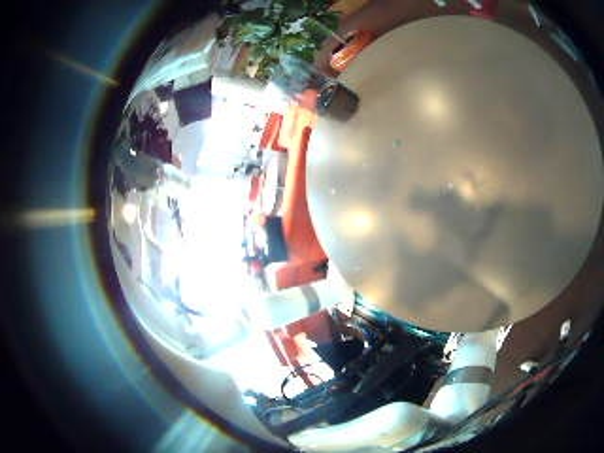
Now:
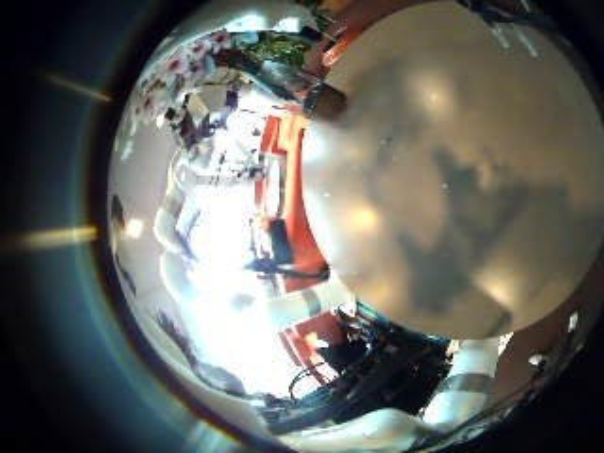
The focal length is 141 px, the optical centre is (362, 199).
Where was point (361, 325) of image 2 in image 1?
[357, 325]
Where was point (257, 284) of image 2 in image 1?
[249, 281]
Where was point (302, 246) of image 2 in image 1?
[298, 244]
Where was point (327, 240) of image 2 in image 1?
[329, 237]
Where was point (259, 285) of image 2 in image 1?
[251, 283]
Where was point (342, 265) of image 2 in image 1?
[344, 261]
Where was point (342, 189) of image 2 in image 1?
[349, 187]
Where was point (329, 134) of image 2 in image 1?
[338, 134]
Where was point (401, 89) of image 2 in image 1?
[412, 97]
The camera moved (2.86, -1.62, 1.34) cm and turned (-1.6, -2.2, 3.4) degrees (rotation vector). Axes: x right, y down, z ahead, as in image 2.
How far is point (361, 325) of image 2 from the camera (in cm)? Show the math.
In image 1: (357, 325)
Lens distortion: too large to triangulate
Depth by eye ~ 41.2 cm
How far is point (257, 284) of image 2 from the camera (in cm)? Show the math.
In image 1: (249, 281)
Lens distortion: too large to triangulate
Depth by eye ~ 318.8 cm
